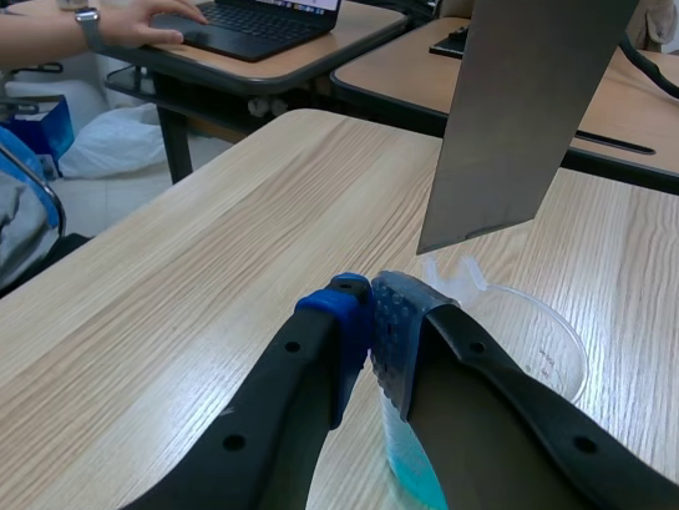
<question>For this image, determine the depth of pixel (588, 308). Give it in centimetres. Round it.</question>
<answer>36 centimetres</answer>
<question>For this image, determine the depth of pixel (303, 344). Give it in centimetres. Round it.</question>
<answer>9 centimetres</answer>
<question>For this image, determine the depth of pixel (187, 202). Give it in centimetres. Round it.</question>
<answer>46 centimetres</answer>
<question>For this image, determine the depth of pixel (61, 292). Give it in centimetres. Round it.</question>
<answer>36 centimetres</answer>
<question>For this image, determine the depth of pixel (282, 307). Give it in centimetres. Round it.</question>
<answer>36 centimetres</answer>
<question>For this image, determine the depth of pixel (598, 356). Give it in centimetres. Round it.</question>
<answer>33 centimetres</answer>
